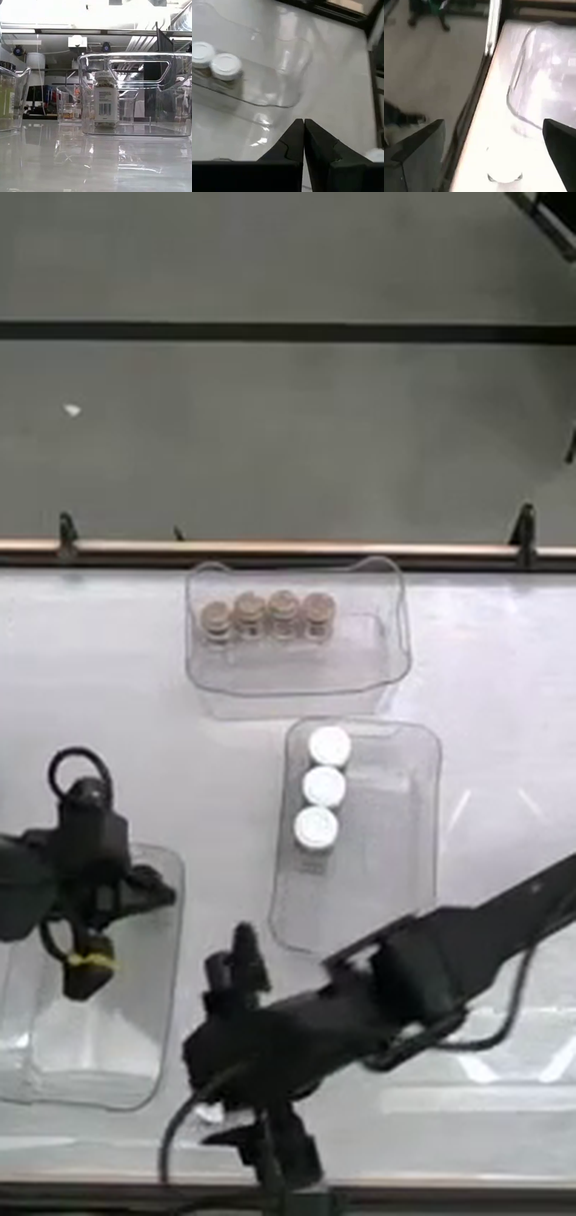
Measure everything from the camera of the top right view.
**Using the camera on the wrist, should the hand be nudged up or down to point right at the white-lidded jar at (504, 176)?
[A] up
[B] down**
B

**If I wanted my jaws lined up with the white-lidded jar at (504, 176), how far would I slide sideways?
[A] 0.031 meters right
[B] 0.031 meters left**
A

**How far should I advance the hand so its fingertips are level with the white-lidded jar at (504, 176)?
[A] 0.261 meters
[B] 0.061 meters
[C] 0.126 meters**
C

